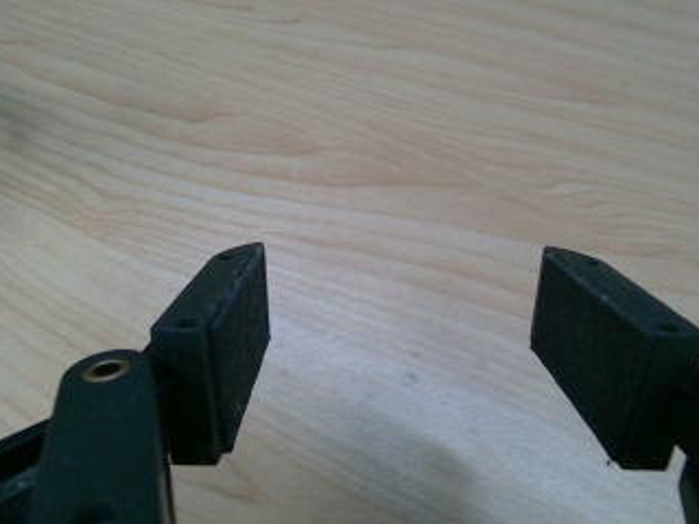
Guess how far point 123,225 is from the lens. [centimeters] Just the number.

18.4

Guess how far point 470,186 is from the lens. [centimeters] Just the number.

20.0

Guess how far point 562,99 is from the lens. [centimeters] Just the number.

24.0

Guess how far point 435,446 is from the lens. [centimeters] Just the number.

13.6

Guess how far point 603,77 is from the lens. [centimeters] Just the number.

25.2

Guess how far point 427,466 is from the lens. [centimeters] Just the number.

13.3

